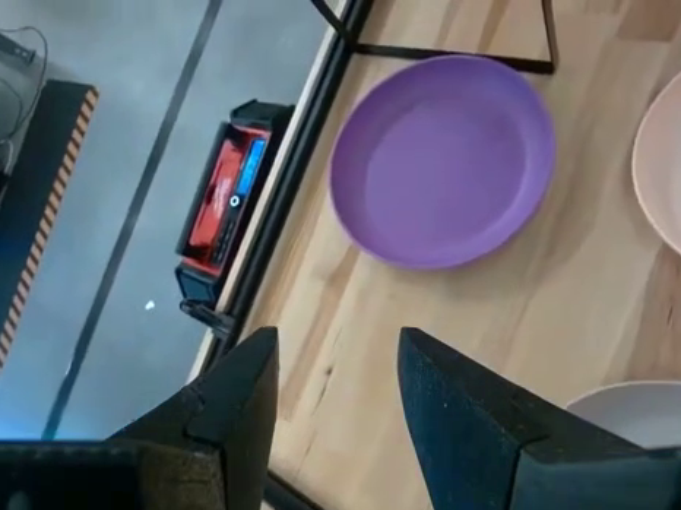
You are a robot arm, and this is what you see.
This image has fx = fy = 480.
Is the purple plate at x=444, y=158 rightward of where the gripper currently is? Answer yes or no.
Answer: Yes
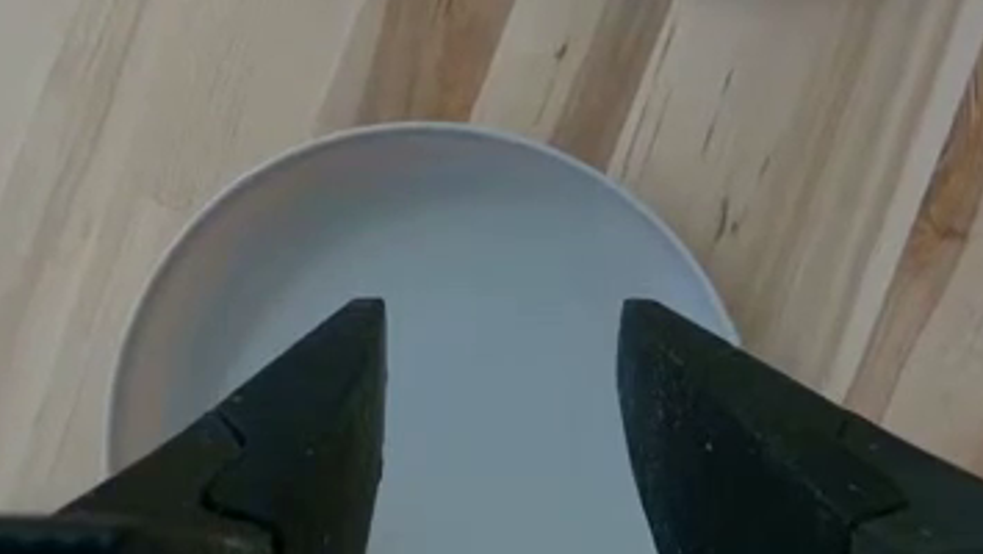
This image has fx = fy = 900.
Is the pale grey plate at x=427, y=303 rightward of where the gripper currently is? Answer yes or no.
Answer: No
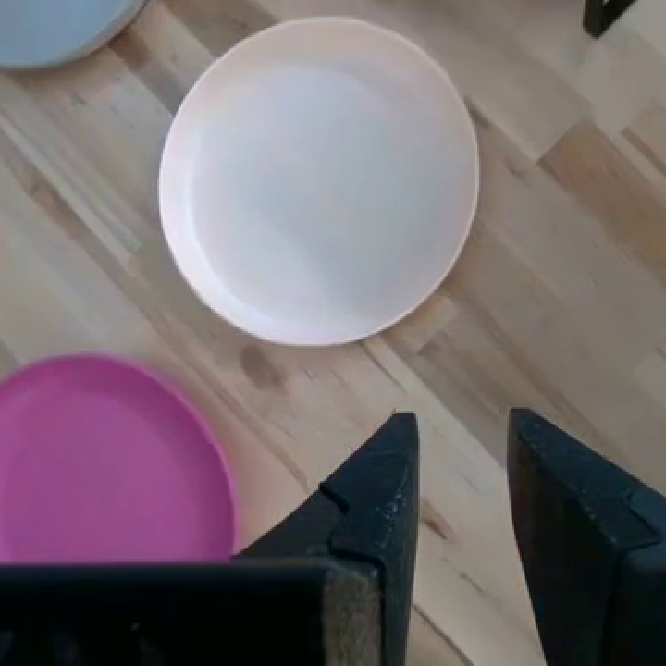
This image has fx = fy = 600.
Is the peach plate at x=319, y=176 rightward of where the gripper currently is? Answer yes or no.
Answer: No
